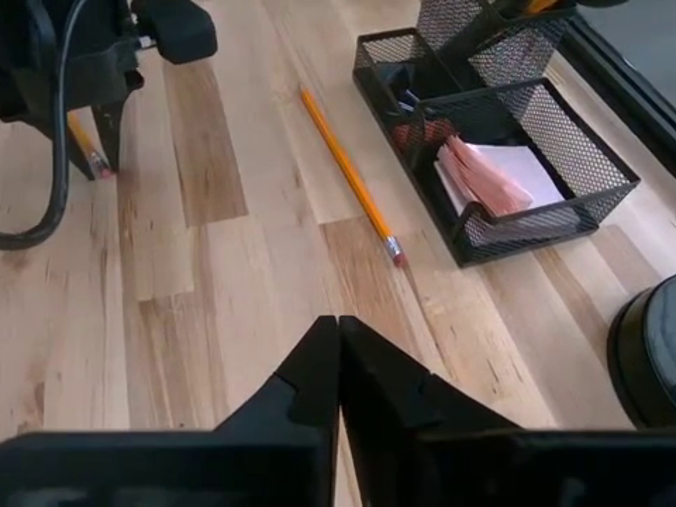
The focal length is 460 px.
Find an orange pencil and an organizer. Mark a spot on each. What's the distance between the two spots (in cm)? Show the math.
Orange pencil: pixel (393, 247), depth ≈ 29.6 cm
Organizer: pixel (511, 114), depth ≈ 33.9 cm
Difference across the image ≈ 13.9 cm
Depth difference = 33.9 - 29.6 = 4.3 cm
Distance = √(difference across the image² + depth difference²) = √(13.9² + 4.3²) = 14.5 cm
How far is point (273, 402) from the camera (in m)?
0.064
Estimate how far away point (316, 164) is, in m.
0.340
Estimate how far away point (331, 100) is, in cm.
37.9
